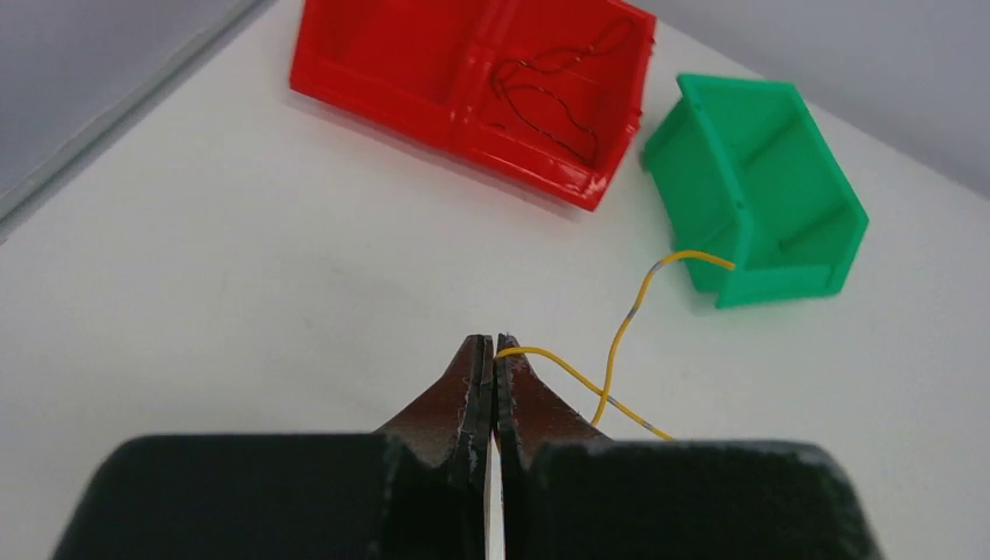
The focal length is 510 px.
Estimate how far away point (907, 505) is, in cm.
35.8
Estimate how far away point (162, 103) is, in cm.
36.3
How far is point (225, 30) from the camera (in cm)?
41.9
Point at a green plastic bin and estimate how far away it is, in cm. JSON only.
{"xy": [765, 209], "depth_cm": 45.8}
